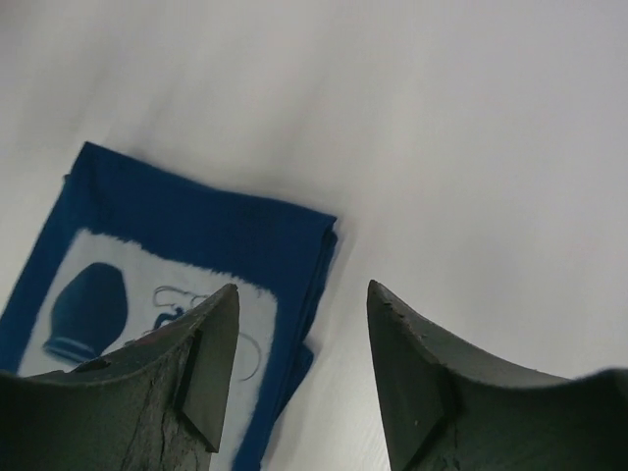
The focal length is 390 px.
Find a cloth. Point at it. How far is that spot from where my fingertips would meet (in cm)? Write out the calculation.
Where the fingertips would meet: pixel (304, 291), depth ≈ 14.9 cm
Cloth: pixel (138, 242), depth ≈ 30.3 cm
Ahead = object depth - fingertip depth = 30.3 - 14.9 = 15.4 cm
Right of the fingertips ≈ -13.5 cm
Down from the fingertips ≈ -1.7 cm
Distance = √(ahead² + right² + down²) = √(15.4² + (-13.5)² + (-1.7)²) = 20.5 cm
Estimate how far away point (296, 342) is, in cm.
29.1
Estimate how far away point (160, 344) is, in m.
0.09
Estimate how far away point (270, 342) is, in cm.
28.8
